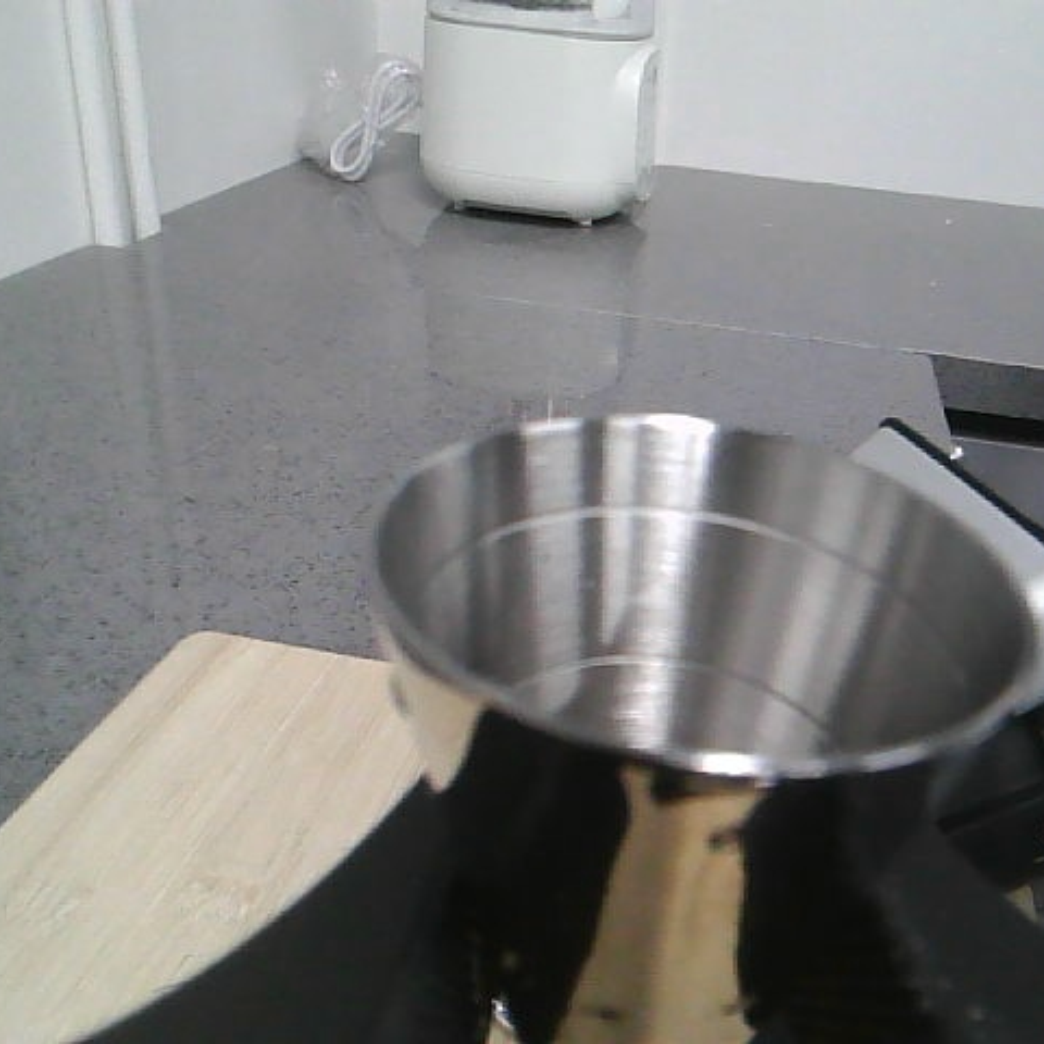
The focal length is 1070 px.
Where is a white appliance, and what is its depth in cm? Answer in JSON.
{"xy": [536, 85], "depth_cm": 92.4}
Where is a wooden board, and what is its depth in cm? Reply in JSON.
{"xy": [251, 760], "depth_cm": 31.9}
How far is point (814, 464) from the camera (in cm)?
11.6
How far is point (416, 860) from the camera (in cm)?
7.9
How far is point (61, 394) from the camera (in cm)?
57.0
